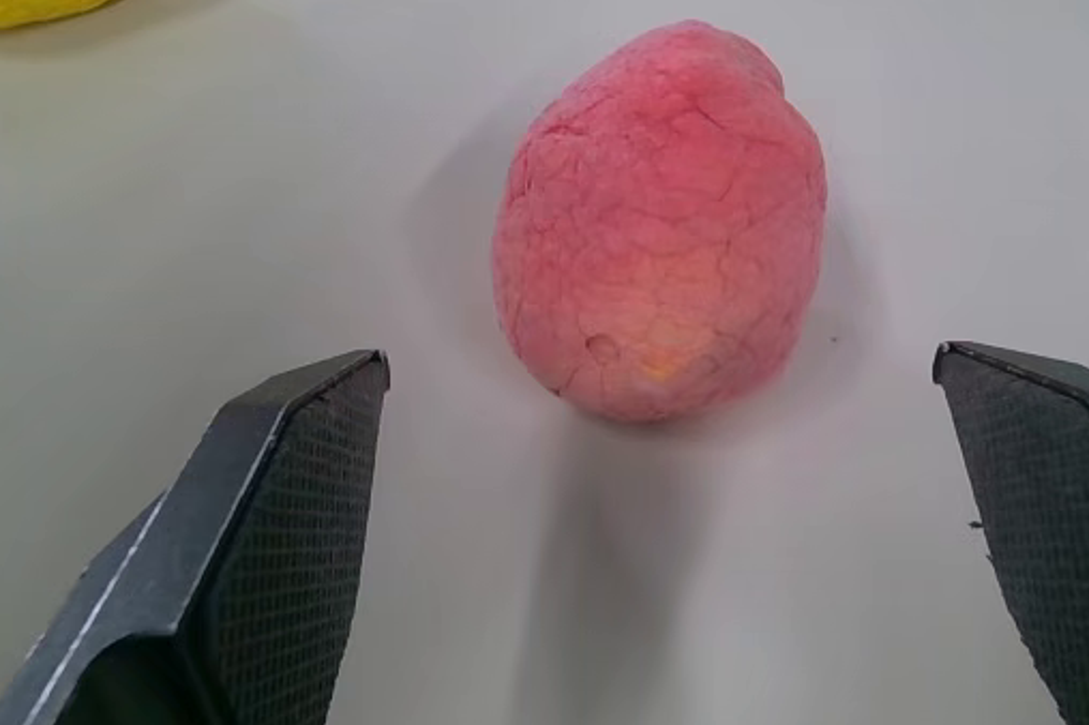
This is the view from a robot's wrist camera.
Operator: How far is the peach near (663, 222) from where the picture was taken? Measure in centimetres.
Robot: Approx. 12.9 centimetres.
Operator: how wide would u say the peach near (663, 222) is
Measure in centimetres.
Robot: Approx. 5.5 centimetres.
